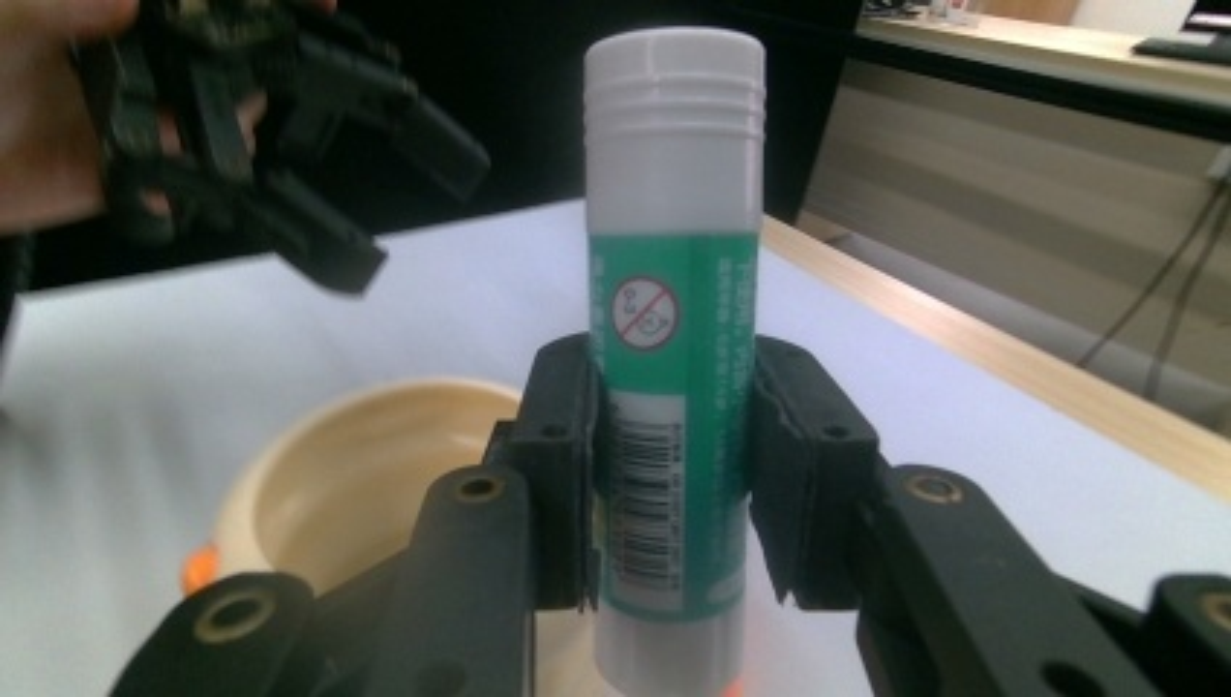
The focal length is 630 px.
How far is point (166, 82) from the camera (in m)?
0.191
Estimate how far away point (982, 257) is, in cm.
145.5
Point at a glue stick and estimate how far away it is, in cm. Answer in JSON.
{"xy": [672, 79], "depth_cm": 8.1}
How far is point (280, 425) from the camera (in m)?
0.314
